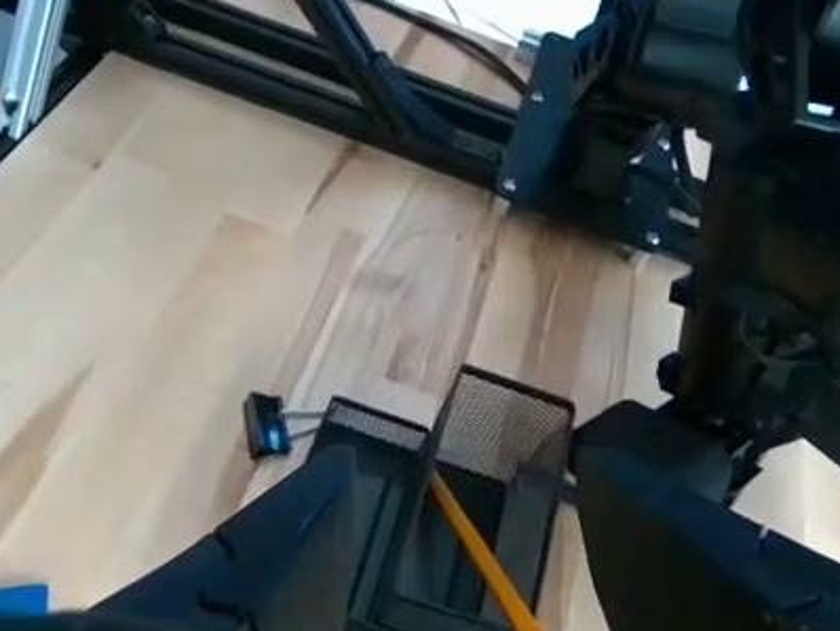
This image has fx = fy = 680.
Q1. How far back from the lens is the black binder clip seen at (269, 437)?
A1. Roughly 35 cm

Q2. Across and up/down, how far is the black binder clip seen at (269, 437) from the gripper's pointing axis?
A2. Left: 9 cm / down: 11 cm

